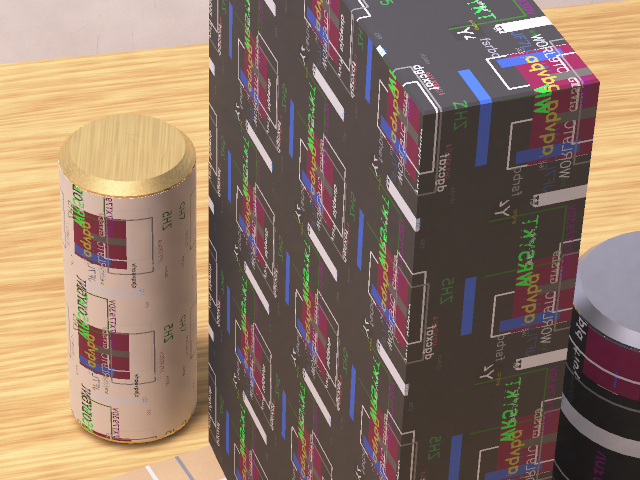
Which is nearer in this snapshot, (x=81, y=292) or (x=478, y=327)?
(x=478, y=327)

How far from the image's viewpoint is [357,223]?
28.64 inches

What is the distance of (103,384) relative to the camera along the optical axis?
949mm

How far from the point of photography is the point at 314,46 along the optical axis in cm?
73.4

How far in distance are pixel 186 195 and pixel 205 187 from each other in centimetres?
20.8

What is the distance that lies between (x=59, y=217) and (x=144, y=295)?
0.183 meters

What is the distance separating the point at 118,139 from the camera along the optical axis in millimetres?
911

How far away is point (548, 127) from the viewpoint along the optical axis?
0.673 metres

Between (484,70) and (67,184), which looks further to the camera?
(67,184)

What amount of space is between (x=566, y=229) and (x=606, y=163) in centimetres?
44.6

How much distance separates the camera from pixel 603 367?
875 mm

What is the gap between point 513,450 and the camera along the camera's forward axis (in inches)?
29.48

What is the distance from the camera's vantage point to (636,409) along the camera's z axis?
2.880 feet

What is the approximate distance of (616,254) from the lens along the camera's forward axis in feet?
2.948

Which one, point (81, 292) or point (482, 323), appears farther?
point (81, 292)

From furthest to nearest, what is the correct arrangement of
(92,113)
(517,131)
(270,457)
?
(92,113)
(270,457)
(517,131)

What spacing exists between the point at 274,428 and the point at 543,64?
24.1 cm

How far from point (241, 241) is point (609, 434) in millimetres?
159

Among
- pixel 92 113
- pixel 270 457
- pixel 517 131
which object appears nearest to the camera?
pixel 517 131

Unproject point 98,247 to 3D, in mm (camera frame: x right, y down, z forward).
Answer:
(-85, 3, 906)

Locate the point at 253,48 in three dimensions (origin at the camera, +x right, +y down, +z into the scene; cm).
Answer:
(-2.3, -6.5, 79.8)

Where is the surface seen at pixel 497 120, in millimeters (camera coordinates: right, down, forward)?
(50, -34, 664)

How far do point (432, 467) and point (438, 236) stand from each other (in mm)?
93
